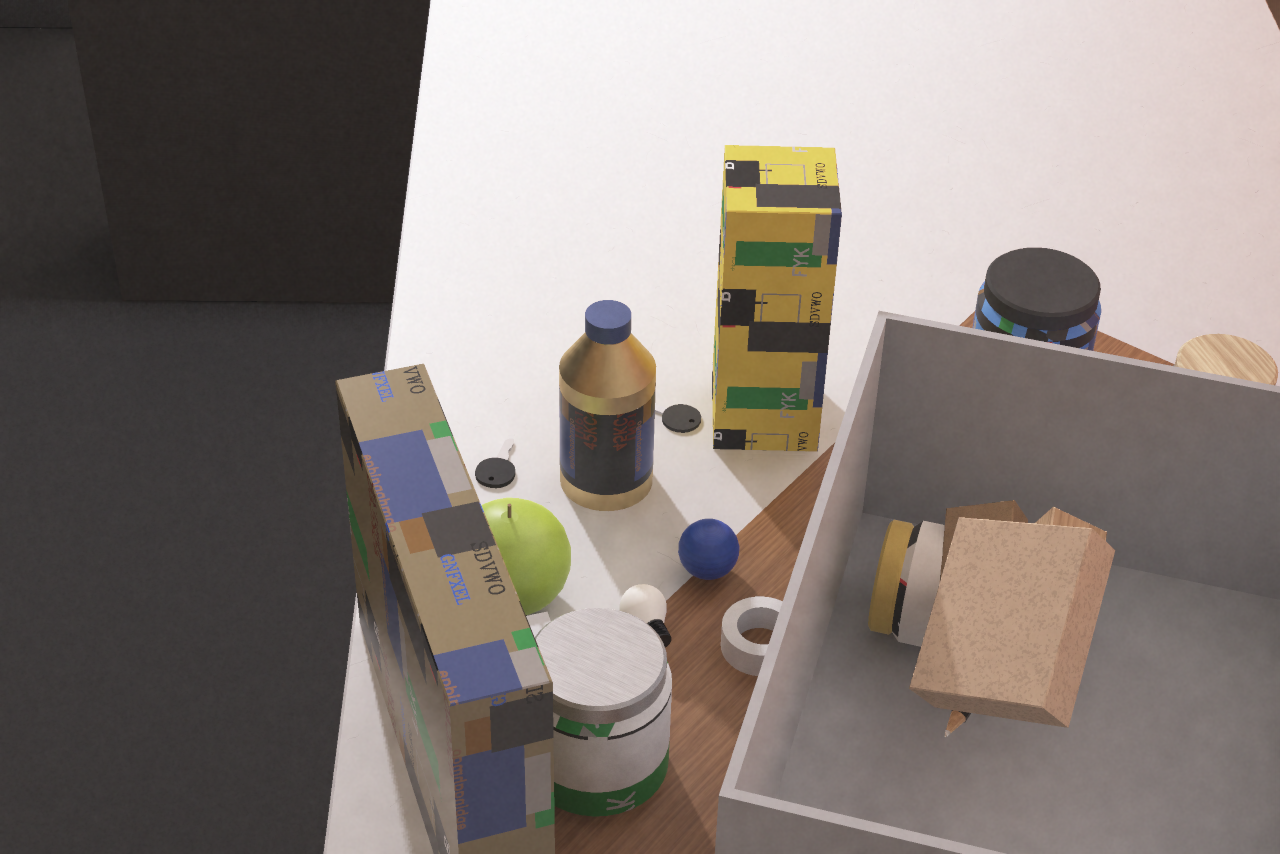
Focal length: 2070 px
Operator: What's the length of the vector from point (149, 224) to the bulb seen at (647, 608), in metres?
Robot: 1.46 metres
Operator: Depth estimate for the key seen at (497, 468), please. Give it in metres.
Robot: 1.43 metres
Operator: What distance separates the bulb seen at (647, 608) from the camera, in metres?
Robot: 1.30 metres
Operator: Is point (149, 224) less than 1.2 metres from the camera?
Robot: no
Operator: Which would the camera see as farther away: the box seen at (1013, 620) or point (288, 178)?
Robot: point (288, 178)
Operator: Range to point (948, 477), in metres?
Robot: 1.36 metres
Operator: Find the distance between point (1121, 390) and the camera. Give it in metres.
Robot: 1.28 metres
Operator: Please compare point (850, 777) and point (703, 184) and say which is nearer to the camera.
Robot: point (850, 777)
